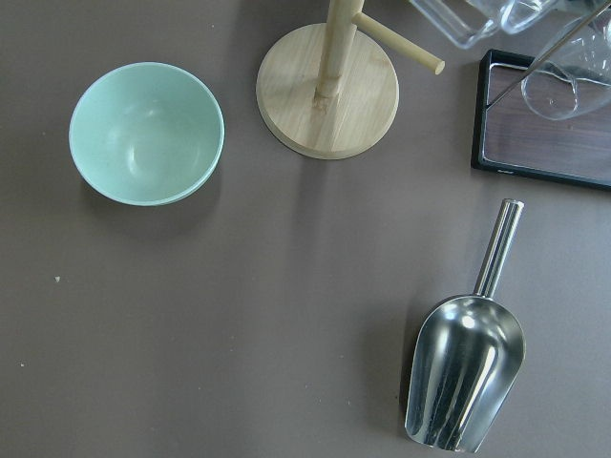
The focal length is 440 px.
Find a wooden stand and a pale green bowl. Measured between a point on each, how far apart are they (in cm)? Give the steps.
Wooden stand: at (327, 91), depth ≈ 44.3 cm
Pale green bowl: at (146, 133), depth ≈ 43.8 cm
Difference across the image ≈ 18.5 cm
Depth difference = 44.3 - 43.8 = 0.5 cm
Distance = √(difference across the image² + depth difference²) = √(18.5² + 0.5²) = 18.5 cm
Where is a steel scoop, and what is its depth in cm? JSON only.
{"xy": [468, 367], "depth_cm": 41.2}
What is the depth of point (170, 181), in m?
0.433
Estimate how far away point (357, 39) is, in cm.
47.0
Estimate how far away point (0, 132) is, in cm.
43.9
